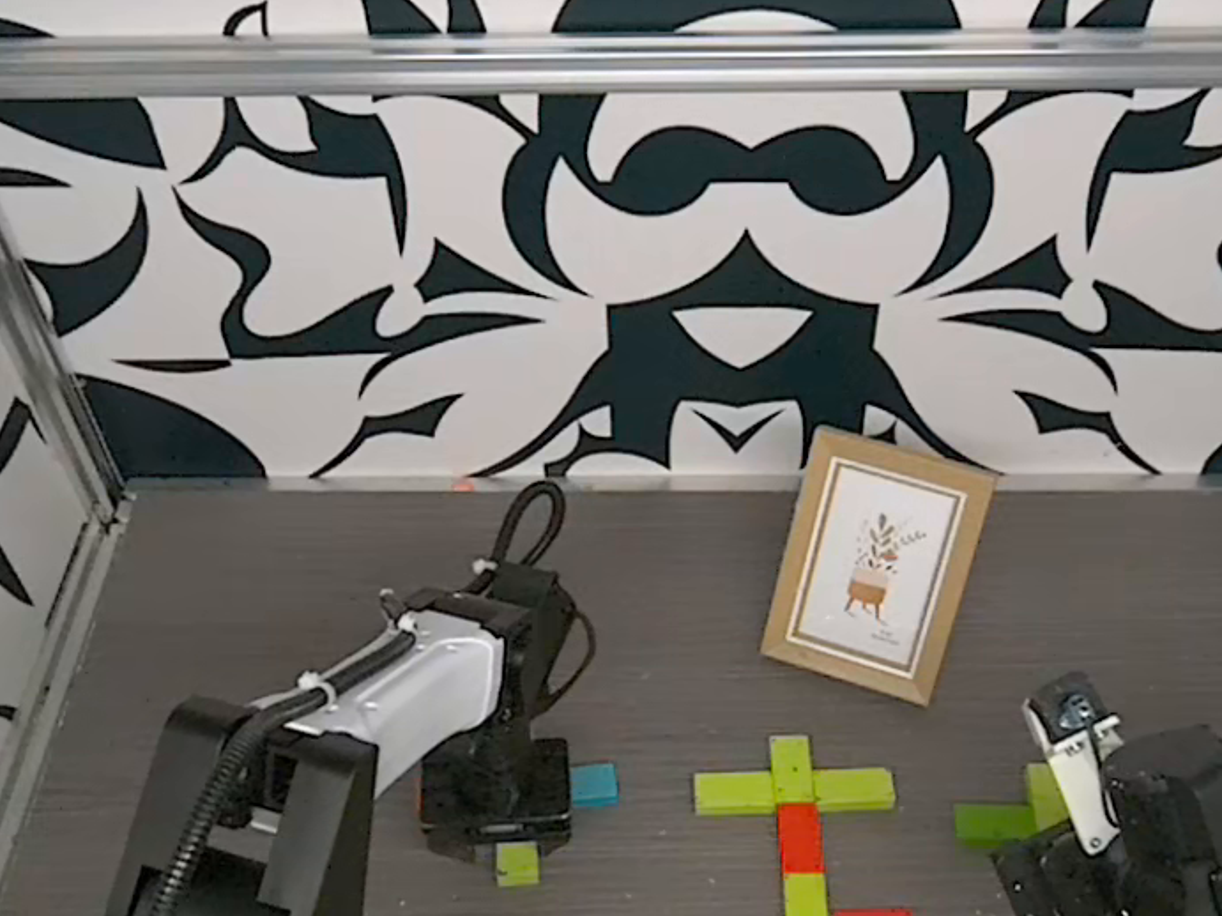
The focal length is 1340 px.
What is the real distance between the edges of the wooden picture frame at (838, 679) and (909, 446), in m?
0.195
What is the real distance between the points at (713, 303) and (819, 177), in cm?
13.8
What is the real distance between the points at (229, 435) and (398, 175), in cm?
32.7
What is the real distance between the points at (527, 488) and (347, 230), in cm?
31.0
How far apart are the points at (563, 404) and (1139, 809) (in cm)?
72.1
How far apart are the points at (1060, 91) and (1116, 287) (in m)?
0.196
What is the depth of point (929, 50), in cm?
94.7
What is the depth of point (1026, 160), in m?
1.027
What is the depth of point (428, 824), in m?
0.897
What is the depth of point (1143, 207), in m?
1.061
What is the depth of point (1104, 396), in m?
1.206
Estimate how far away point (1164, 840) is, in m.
0.624
